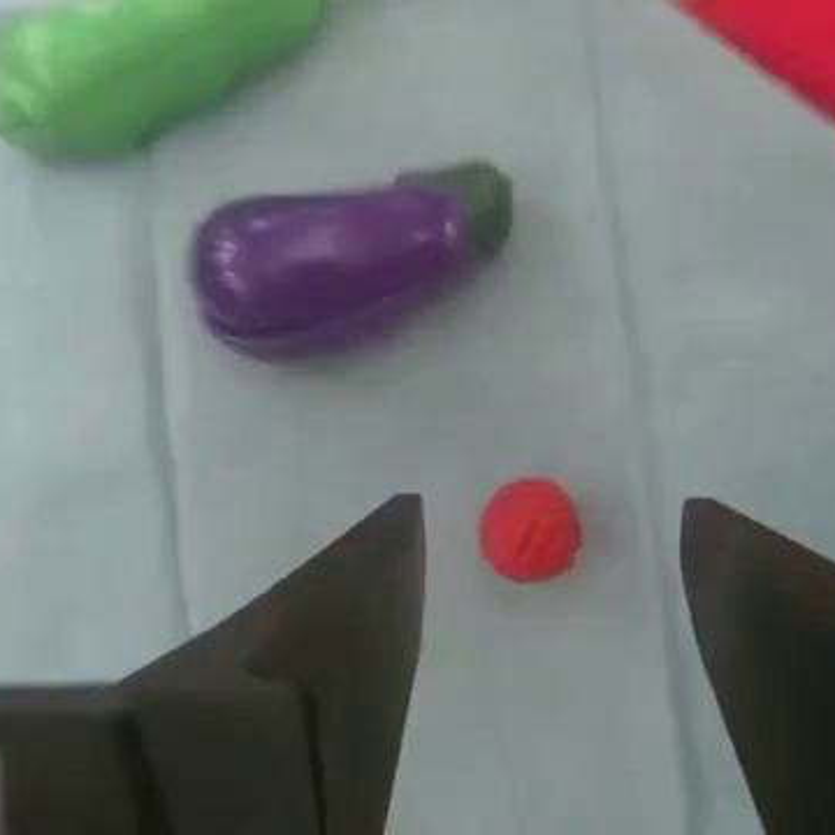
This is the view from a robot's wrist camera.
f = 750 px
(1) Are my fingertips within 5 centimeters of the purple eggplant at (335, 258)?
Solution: No
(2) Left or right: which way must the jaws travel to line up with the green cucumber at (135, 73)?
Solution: Left
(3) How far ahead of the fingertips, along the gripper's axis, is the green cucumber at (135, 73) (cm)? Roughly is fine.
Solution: 9 centimeters
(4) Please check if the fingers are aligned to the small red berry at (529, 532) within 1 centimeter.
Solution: No
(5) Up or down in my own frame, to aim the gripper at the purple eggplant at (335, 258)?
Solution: Up
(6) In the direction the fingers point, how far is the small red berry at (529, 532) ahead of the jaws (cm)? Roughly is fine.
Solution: 5 centimeters
